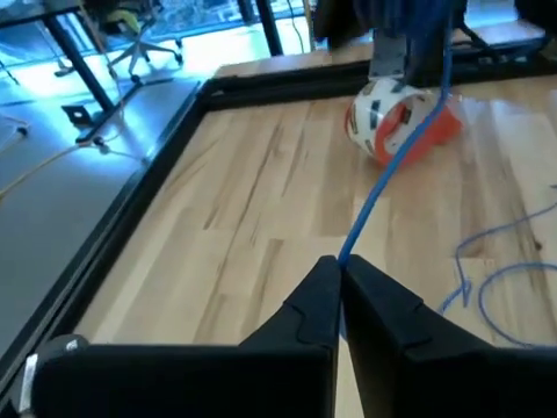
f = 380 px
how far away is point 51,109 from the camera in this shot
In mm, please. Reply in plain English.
The z-distance from the camera to point 51,109 is 3188 mm.

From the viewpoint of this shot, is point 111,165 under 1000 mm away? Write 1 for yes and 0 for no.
0

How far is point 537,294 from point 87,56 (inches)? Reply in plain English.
The distance from point 537,294 to point 87,56 is 137.7 in.

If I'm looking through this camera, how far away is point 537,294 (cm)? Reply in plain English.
Point 537,294 lies at roughly 28.6 cm from the camera.

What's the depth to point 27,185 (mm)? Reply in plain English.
Looking through the camera, point 27,185 is about 2379 mm away.

